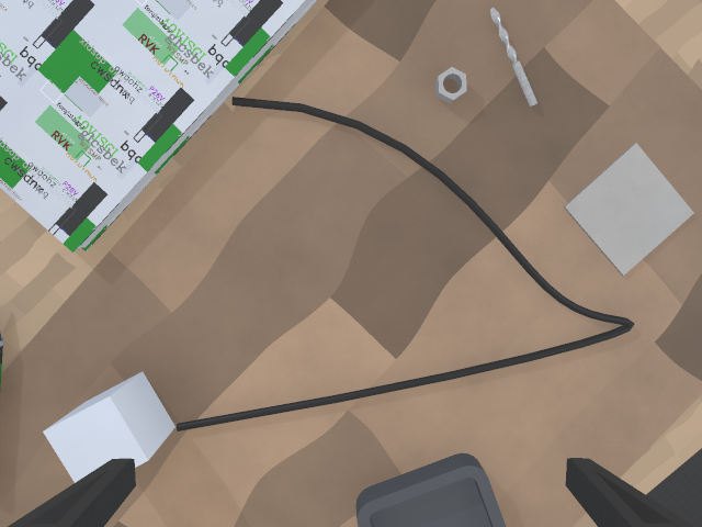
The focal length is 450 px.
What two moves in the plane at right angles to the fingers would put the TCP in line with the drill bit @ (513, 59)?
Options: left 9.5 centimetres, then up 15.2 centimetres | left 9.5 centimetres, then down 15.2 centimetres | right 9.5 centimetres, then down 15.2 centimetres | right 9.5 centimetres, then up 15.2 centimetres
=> right 9.5 centimetres, then up 15.2 centimetres
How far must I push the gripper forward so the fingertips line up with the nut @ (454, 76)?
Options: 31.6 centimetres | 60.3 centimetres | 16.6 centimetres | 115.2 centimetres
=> 16.6 centimetres
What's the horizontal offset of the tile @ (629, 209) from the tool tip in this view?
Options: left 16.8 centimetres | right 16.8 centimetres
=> right 16.8 centimetres
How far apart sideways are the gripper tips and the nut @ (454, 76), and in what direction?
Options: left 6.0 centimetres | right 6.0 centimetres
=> right 6.0 centimetres
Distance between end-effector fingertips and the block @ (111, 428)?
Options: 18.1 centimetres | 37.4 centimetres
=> 18.1 centimetres
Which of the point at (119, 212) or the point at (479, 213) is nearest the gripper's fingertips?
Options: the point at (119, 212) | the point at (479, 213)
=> the point at (479, 213)
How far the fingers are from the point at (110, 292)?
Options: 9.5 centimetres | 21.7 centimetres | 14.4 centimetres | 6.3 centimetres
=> 21.7 centimetres
